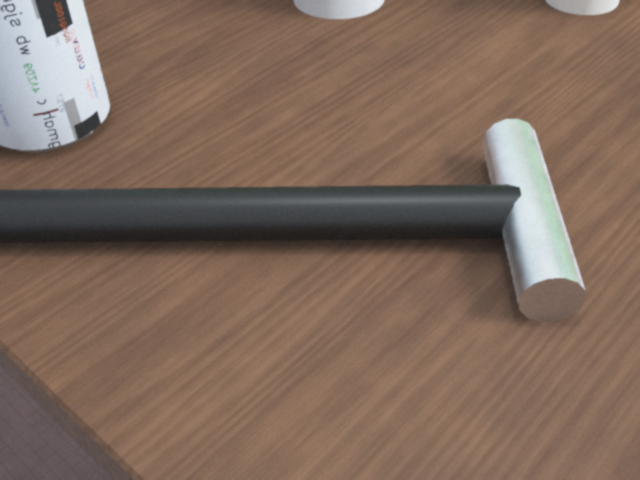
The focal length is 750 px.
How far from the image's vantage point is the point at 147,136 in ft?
1.38

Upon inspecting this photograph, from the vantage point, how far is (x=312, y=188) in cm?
34.3

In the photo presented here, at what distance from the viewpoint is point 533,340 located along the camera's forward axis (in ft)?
1.01

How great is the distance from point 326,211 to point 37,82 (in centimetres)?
16.6

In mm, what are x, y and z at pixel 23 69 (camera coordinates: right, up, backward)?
(-147, 85, -373)

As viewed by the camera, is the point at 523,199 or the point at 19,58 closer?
the point at 523,199

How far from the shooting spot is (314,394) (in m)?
0.29

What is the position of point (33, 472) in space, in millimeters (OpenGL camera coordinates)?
(-466, -378, -1222)

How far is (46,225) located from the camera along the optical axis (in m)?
0.34

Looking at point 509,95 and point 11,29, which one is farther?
point 509,95

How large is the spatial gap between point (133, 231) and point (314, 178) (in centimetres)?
9.8

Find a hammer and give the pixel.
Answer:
(338, 217)

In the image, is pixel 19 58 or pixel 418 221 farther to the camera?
pixel 19 58

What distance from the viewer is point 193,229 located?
0.34 m

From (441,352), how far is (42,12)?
0.25 meters

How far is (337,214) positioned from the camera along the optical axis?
0.34 meters

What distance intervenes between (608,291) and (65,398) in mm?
230

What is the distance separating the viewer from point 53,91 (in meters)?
0.39
